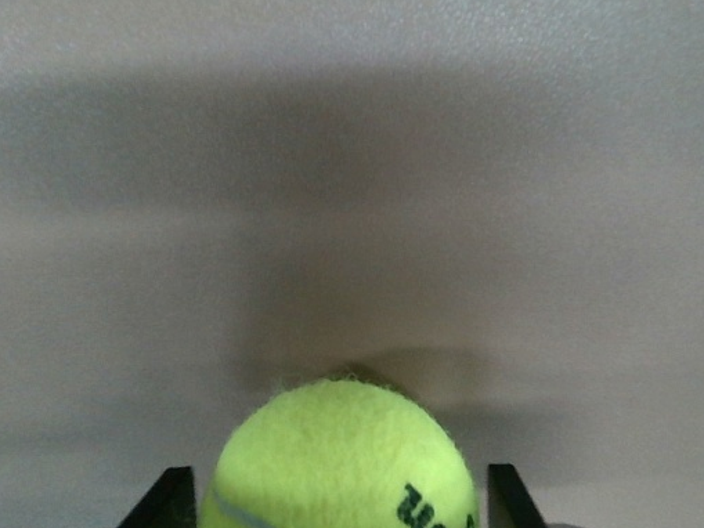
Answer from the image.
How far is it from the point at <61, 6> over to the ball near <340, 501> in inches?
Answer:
4.8 in
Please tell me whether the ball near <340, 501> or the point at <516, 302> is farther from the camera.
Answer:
the point at <516, 302>
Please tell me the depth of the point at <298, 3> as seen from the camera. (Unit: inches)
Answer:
4.6 in
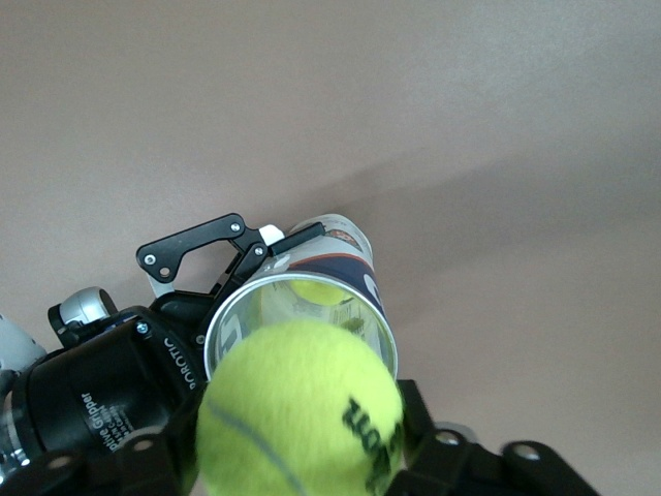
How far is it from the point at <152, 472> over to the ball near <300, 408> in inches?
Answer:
1.5 in
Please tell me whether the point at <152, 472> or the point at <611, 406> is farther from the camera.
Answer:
the point at <611, 406>
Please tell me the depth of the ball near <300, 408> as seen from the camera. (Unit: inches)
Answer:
4.4 in
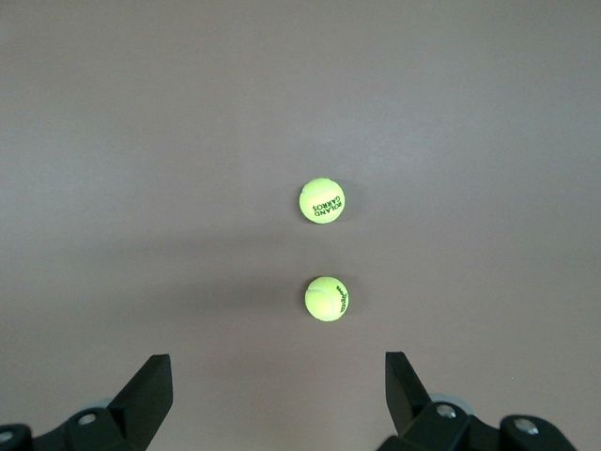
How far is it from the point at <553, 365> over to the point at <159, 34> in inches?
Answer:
32.7 in
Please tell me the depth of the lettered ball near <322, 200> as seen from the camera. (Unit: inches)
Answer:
20.6 in
